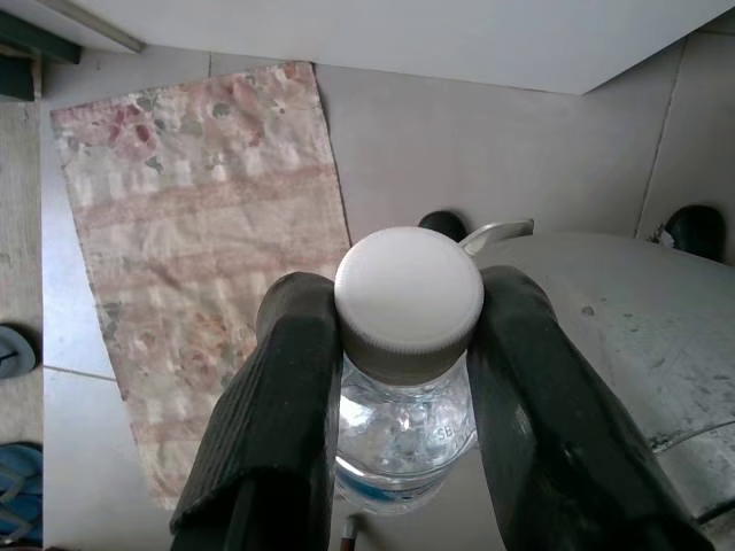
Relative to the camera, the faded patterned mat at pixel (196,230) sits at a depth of 679 millimetres.
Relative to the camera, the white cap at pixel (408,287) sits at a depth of 84 millimetres.
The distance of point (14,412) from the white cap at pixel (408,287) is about 1038 millimetres.
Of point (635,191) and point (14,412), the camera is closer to point (635,191).
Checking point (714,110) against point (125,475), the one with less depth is point (714,110).
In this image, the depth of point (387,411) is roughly 110 millimetres.
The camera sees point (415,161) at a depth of 620 millimetres.
